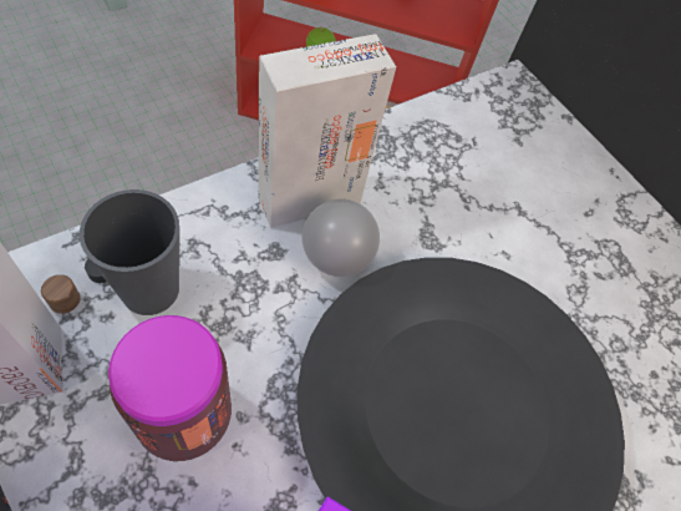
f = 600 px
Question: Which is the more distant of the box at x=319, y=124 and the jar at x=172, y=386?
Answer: box

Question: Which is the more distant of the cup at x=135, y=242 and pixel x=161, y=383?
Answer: cup at x=135, y=242

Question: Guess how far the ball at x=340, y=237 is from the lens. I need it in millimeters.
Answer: 478

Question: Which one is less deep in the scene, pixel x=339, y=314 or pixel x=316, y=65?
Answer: pixel x=316, y=65

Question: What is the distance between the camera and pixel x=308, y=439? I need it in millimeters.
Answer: 443

